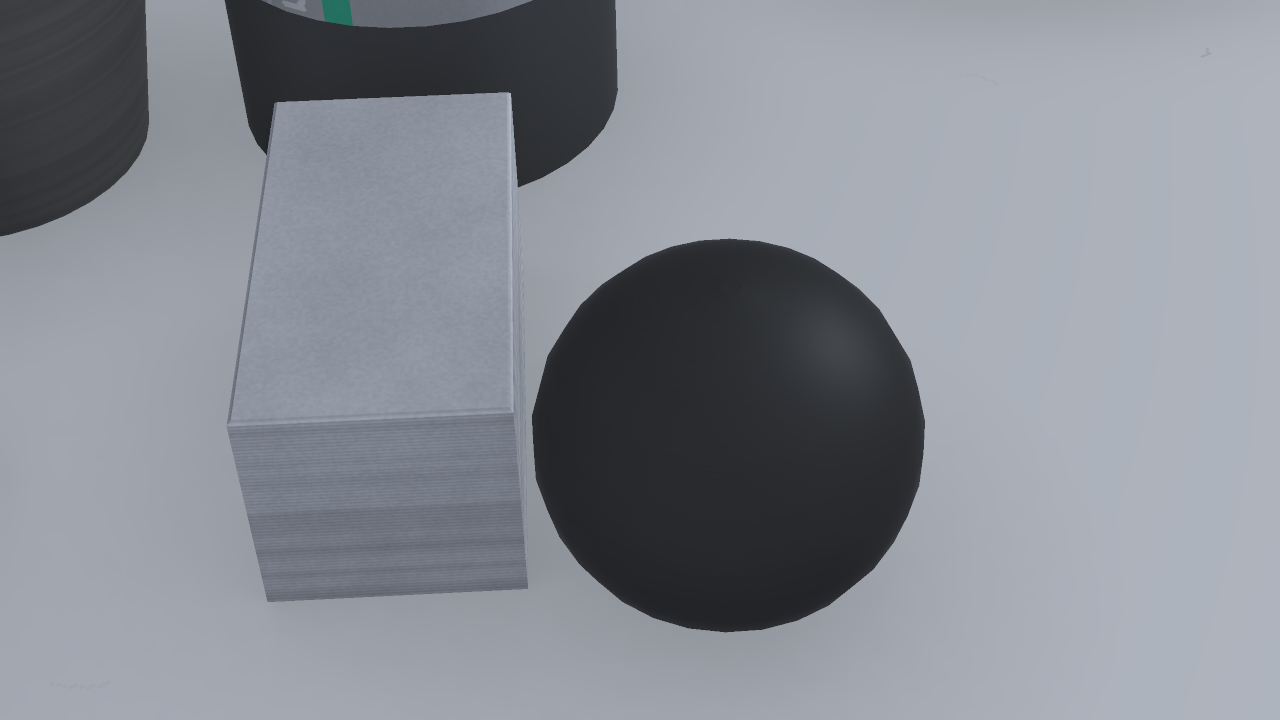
camera distance: the spot at pixel (232,358) less than the spot at pixel (354,302)?
A. Yes
B. No
B
The ball at (728,435) is how far from the camera?
A. 24.4cm
B. 10.4cm
C. 15.9cm
A
whats closer to the camera the spot at pixel (862,589) or the spot at pixel (32,102)
A. the spot at pixel (32,102)
B. the spot at pixel (862,589)
B
distance camera the block at (385,352)
A. 8.4cm
B. 27.0cm
C. 15.1cm
B
